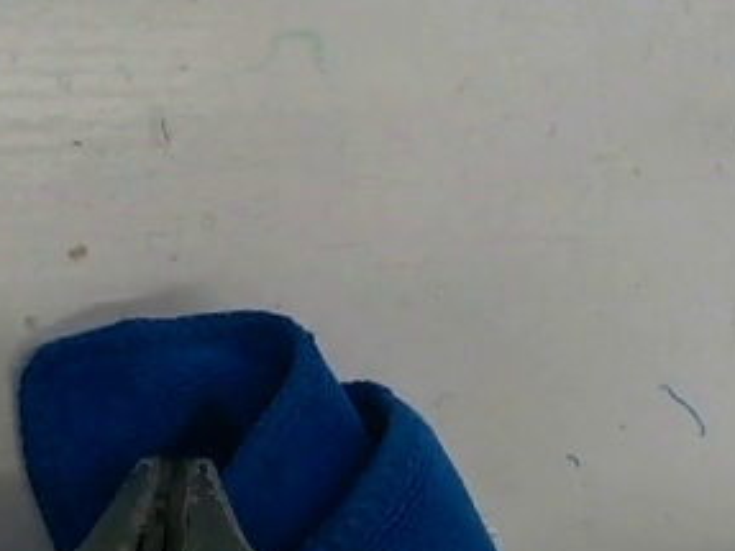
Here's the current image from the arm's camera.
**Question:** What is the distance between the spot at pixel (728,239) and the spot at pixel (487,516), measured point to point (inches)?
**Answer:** 4.4 in

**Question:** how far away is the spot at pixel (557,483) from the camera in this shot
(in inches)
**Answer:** 10.1 in

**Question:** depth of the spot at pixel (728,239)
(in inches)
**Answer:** 11.6 in

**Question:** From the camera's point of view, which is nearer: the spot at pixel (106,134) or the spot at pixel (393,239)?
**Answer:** The spot at pixel (106,134)

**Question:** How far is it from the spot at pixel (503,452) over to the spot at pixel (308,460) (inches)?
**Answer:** 3.7 in

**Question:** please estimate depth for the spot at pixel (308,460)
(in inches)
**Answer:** 6.3 in

